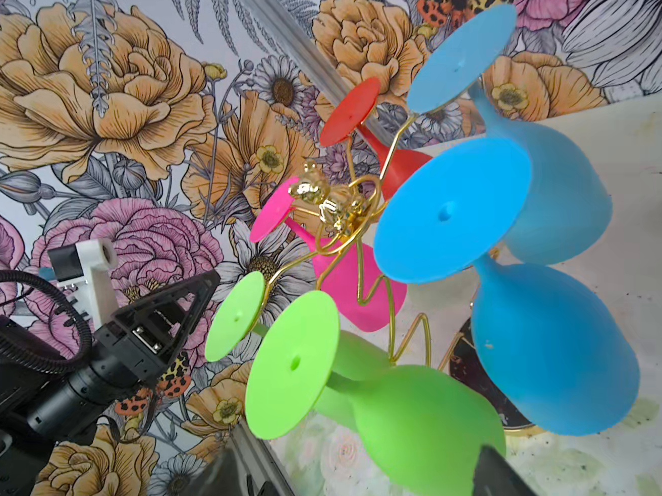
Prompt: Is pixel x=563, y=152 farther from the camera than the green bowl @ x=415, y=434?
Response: yes

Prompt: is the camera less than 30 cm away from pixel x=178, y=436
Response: no

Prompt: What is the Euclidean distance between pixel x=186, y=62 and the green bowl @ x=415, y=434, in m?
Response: about 0.734 m

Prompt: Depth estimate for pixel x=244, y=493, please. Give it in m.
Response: about 0.623 m

